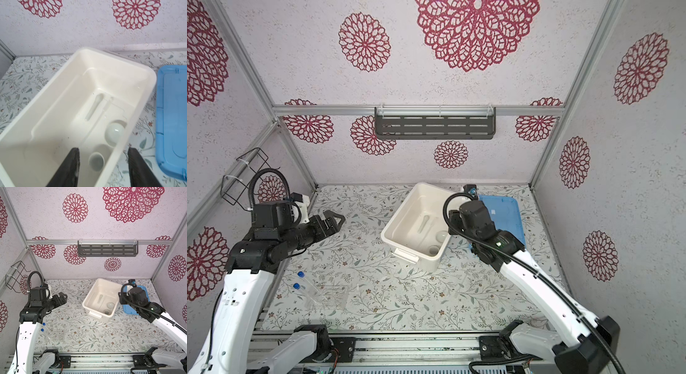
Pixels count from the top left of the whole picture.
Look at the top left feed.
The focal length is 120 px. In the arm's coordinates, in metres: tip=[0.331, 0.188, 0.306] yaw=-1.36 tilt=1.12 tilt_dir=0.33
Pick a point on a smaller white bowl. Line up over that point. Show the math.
Smaller white bowl: at (96, 162)
Where the gripper would land: (129, 173)
Gap right in the image ≈ -0.081 m
Gap up in the image ≈ 0.023 m
Image right, in the arm's axes = (cos(yaw), sin(yaw)) = (cos(-1.36), sin(-1.36)) = (0.209, -0.978)
Image up, in the arm's axes = (-sin(yaw), cos(yaw)) = (0.978, 0.209)
Move = gap right * image right + gap up * image up = -0.081 * (0.209, -0.978) + 0.023 * (0.978, 0.209) = (0.006, 0.084) m
Goal = tip + move = (0.331, 0.188) + (0.006, 0.084) = (0.337, 0.272) m
Length of the move = sqrt(0.006^2 + 0.084^2) = 0.084 m
Lined up to begin with (within 0.02 m)? 0.084 >= 0.02, so no
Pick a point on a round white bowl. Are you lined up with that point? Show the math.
Round white bowl: at (114, 132)
Where the gripper would land: (129, 173)
Gap right in the image ≈ -0.030 m
Gap up in the image ≈ 0.097 m
Image right, in the arm's axes = (cos(yaw), sin(yaw)) = (cos(-1.36), sin(-1.36)) = (0.209, -0.978)
Image up, in the arm's axes = (-sin(yaw), cos(yaw)) = (0.978, 0.209)
Move = gap right * image right + gap up * image up = -0.030 * (0.209, -0.978) + 0.097 * (0.978, 0.209) = (0.089, 0.050) m
Goal = tip + move = (0.331, 0.188) + (0.089, 0.050) = (0.420, 0.238) m
Length of the move = sqrt(0.089^2 + 0.050^2) = 0.102 m
Lined up (within 0.02 m)? 0.102 >= 0.02, so no
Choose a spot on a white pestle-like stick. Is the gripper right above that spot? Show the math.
White pestle-like stick: at (95, 107)
Where the gripper would land: (129, 173)
Gap right in the image ≈ -0.100 m
Gap up in the image ≈ 0.189 m
Image right, in the arm's axes = (cos(yaw), sin(yaw)) = (cos(-1.36), sin(-1.36)) = (0.209, -0.978)
Image up, in the arm's axes = (-sin(yaw), cos(yaw)) = (0.978, 0.209)
Move = gap right * image right + gap up * image up = -0.100 * (0.209, -0.978) + 0.189 * (0.978, 0.209) = (0.164, 0.137) m
Goal = tip + move = (0.331, 0.188) + (0.164, 0.137) = (0.495, 0.325) m
Length of the move = sqrt(0.164^2 + 0.137^2) = 0.214 m
Lined up (within 0.02 m)? 0.214 >= 0.02, so no
